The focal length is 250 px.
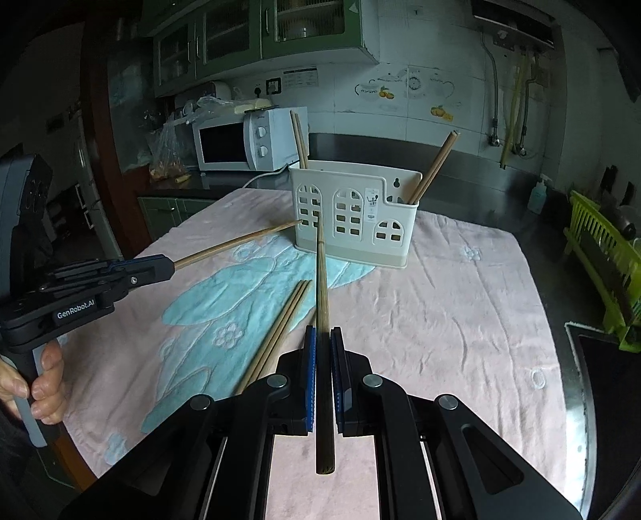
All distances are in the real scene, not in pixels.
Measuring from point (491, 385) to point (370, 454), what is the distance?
158 millimetres

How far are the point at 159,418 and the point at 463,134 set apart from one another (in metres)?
1.240

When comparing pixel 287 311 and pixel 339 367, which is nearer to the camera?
pixel 339 367

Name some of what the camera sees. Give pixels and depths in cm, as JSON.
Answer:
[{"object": "holder", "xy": [353, 216], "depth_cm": 35.2}]

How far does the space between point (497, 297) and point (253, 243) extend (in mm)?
438

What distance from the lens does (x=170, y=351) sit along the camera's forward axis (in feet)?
0.858

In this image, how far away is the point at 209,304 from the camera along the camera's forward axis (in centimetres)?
32.6

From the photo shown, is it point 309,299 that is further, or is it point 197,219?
point 197,219

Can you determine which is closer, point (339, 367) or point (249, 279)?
point (339, 367)

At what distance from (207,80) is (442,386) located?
138.8cm

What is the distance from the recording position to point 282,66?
2.729 feet

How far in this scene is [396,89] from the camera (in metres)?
0.797

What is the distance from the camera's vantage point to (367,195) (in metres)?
0.324

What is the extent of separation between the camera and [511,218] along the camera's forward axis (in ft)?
1.972

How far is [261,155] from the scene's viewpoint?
0.830m

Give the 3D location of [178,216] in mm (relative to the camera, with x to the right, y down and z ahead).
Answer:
(-636, -251, 960)

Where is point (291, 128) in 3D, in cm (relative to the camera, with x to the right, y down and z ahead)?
(-11.3, -57.5, 86.0)

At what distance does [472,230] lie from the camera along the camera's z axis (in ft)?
1.598
